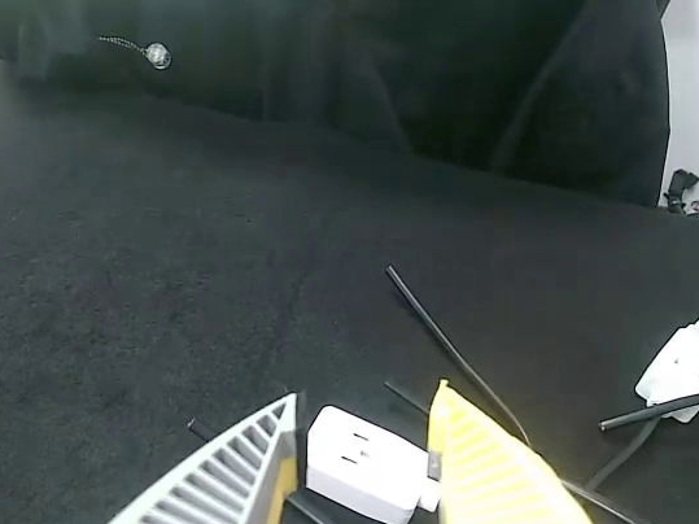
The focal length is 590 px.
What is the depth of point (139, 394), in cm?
25.9
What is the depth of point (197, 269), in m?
0.320
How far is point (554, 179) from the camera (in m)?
0.477
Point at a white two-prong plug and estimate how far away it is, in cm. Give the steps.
Position in the image: (362, 466)
Opposite edges: (353, 508), (391, 432)
Apparent size = √((391 - 353)² + (508 - 432)²) = 85 px
Physical size ≈ 3.3 cm
Distance from the camera = focal length · physical size / apparent size = 590 · 3.3 / 85 = 22.9 cm
